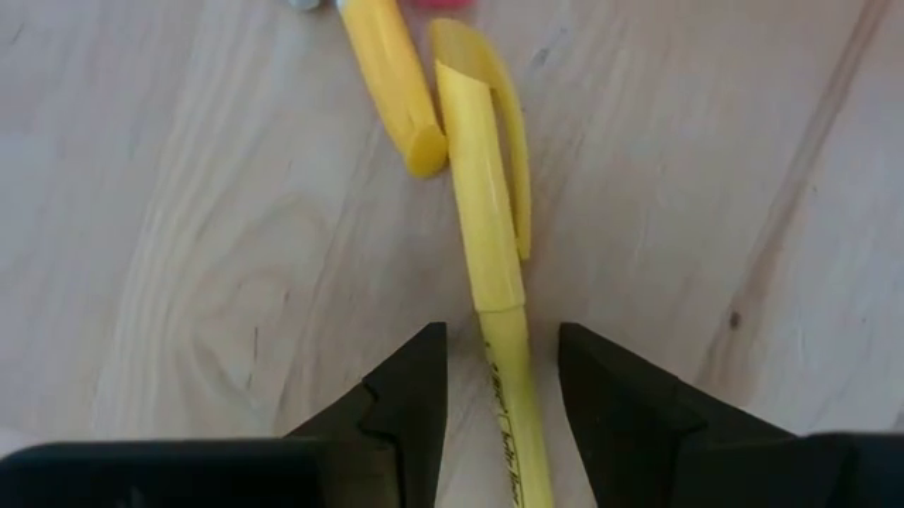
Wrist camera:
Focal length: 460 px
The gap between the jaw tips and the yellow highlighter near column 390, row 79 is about 62 millimetres.
